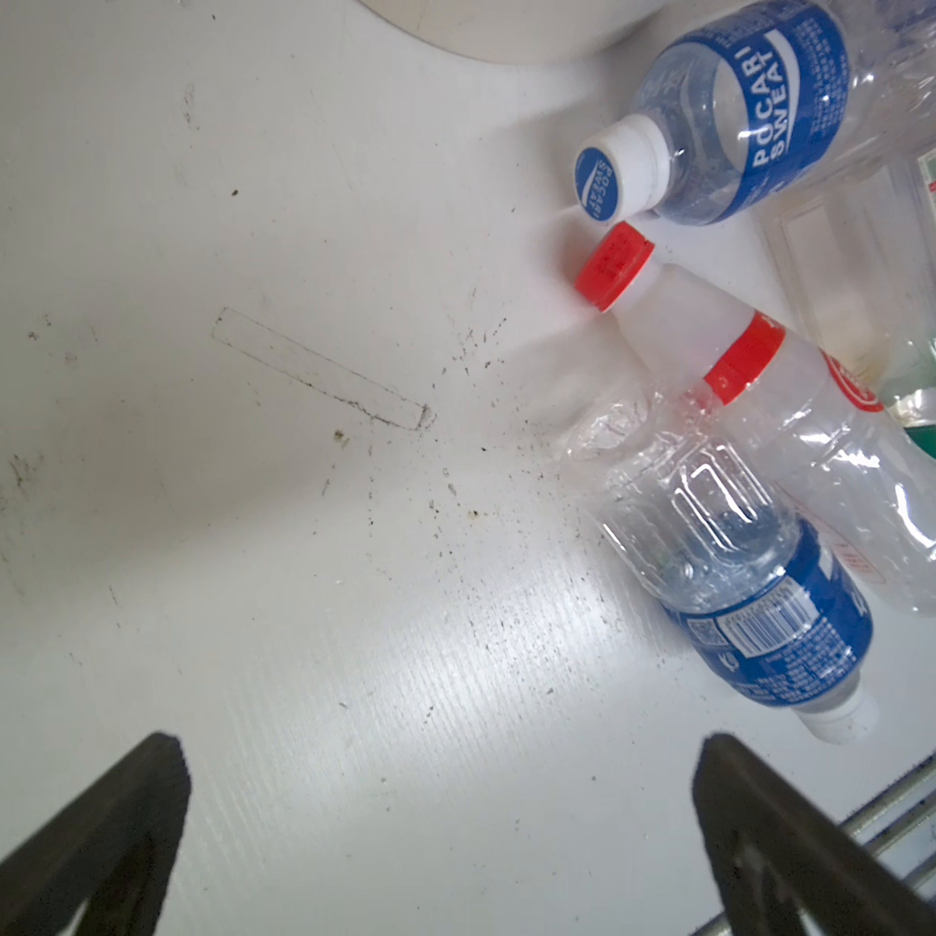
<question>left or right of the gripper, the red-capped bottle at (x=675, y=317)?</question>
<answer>Right, no doubt.</answer>
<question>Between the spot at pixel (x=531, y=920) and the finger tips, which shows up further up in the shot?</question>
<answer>The finger tips are further up in the shot.</answer>
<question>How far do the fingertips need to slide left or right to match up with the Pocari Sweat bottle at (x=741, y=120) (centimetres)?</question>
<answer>Approximately 10.1cm right.</answer>
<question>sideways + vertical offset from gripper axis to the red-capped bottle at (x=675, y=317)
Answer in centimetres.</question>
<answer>Go 9.0cm right and 4.5cm up.</answer>
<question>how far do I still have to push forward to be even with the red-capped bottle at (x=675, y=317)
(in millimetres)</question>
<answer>Around 141mm forward.</answer>
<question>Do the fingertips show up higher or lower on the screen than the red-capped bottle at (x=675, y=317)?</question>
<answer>In the picture, the fingertips appear lower than the red-capped bottle at (x=675, y=317).</answer>
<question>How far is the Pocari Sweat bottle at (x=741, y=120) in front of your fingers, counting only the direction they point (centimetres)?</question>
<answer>14.3cm or so.</answer>
